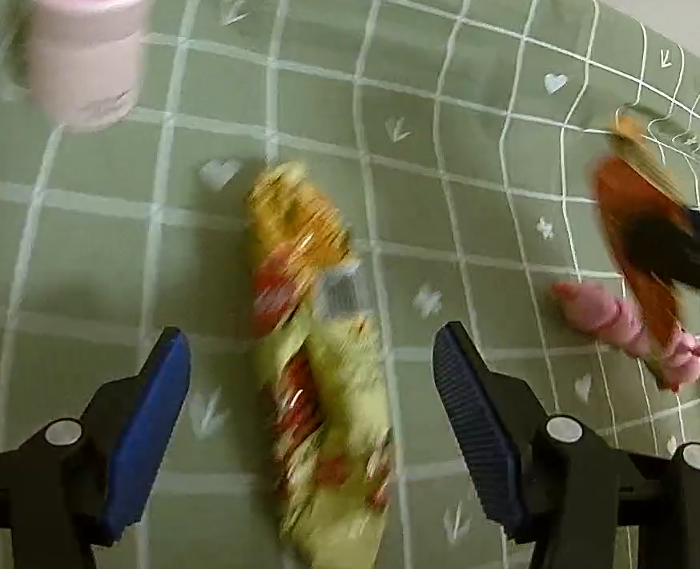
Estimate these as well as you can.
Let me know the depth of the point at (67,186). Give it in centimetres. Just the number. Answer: 17.1
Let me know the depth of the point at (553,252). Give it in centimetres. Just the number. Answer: 28.5
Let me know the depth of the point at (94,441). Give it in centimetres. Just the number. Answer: 7.4
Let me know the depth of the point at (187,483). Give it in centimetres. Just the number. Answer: 15.1
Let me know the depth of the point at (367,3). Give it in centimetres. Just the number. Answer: 23.5
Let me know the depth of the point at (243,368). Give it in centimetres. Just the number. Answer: 17.7
